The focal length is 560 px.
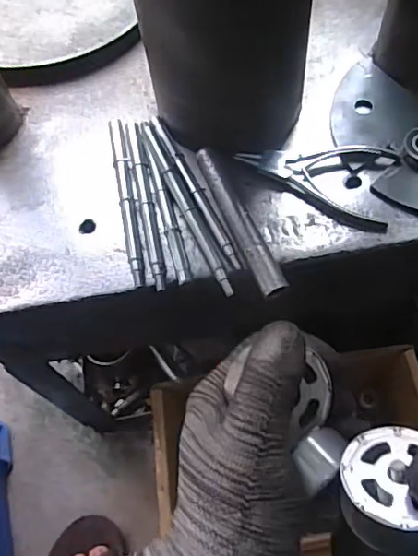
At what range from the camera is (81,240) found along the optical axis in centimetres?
46.4

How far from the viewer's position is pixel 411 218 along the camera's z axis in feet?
1.461

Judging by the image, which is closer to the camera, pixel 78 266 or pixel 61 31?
pixel 78 266

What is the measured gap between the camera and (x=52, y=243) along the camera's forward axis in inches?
18.26

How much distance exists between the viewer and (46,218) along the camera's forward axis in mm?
477

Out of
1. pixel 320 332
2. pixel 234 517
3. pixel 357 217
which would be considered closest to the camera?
pixel 234 517

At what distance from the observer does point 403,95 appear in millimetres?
494

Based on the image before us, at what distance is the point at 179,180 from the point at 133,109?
4.08 inches

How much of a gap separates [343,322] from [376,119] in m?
0.360

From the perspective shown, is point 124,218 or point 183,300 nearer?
point 124,218

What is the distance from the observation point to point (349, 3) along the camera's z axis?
557 mm

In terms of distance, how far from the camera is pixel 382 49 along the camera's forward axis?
19.64 inches

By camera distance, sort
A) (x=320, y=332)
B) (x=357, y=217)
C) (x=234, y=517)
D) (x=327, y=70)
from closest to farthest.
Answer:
1. (x=234, y=517)
2. (x=357, y=217)
3. (x=327, y=70)
4. (x=320, y=332)

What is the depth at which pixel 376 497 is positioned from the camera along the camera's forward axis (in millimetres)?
242

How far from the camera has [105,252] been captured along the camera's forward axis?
45.6cm

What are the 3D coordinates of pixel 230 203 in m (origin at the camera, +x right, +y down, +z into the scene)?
(0.017, -0.060, 0.446)

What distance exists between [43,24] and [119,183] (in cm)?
20.4

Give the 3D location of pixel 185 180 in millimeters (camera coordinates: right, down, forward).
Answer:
(-19, -82, 465)

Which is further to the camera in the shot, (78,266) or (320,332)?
(320,332)

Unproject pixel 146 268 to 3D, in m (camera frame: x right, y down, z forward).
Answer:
(-0.049, -0.008, 0.441)

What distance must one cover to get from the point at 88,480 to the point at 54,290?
457 millimetres

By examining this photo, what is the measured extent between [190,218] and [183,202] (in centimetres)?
1.5

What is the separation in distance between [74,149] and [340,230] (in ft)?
0.802
